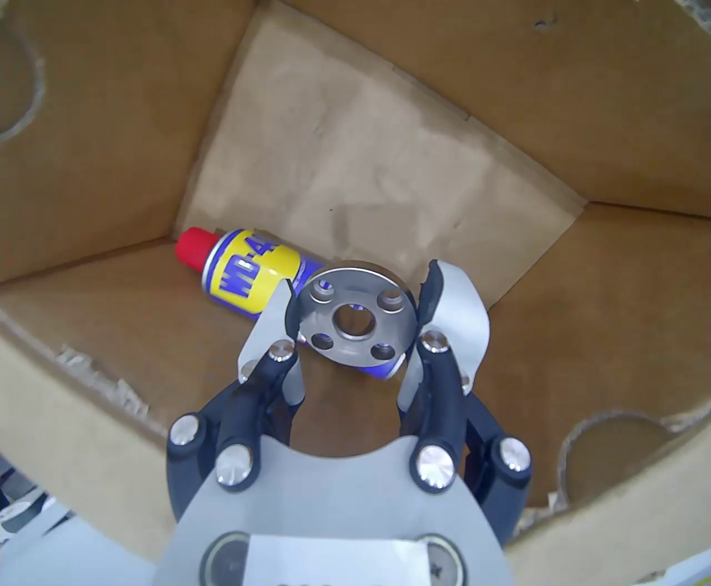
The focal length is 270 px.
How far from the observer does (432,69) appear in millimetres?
153

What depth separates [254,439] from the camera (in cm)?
6.2

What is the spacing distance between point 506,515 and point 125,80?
0.804ft

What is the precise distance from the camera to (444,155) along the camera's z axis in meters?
0.196

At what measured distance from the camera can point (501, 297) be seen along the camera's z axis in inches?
8.83

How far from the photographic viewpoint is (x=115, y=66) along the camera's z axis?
0.415 feet

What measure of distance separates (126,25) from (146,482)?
0.772 feet

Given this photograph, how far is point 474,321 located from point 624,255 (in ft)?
0.424

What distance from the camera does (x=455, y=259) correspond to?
0.725 ft

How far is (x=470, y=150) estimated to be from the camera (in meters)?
0.192

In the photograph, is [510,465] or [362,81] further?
[362,81]

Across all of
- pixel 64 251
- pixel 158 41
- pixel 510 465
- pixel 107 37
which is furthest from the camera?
pixel 64 251

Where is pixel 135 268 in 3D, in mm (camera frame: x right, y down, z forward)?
(-165, -12, 201)

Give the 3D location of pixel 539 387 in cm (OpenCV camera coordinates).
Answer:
(11.0, 5.9, 14.4)

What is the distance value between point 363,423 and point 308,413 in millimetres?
47

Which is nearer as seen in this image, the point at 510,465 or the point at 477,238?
the point at 510,465

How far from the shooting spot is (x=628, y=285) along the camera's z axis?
127 mm
